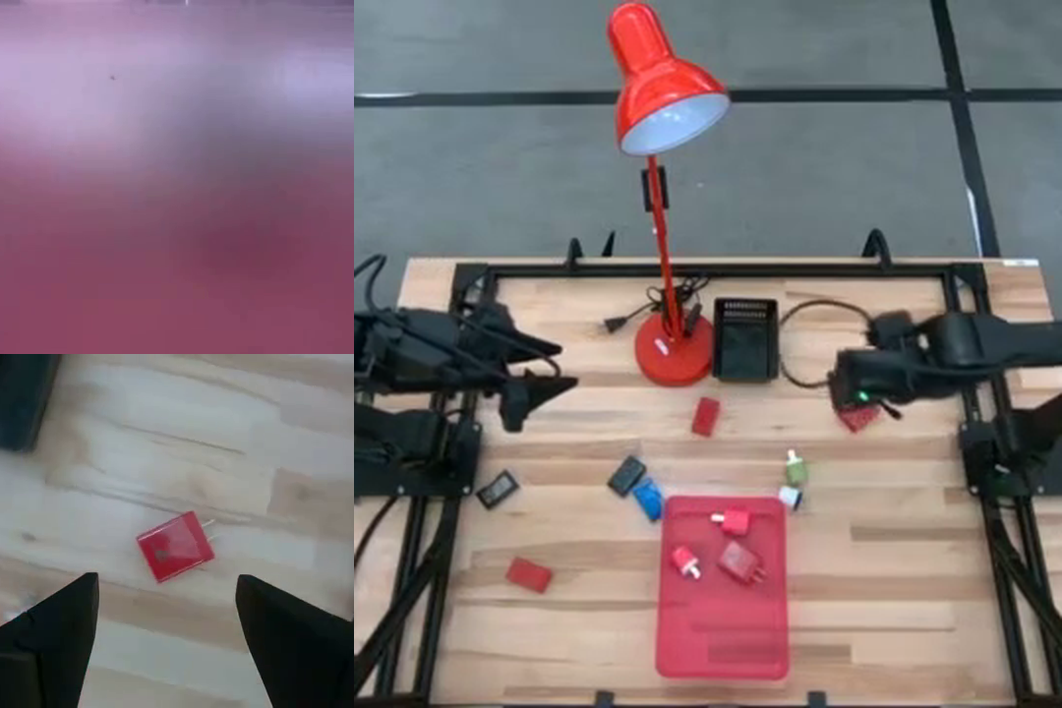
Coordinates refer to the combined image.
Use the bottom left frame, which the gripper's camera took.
Input: Give your best guess for how wide the red block near column 175, row 546 is.
Output: 0.056m
Input: How far from the camera would you say the red block near column 175, row 546 is?
Output: 0.276m
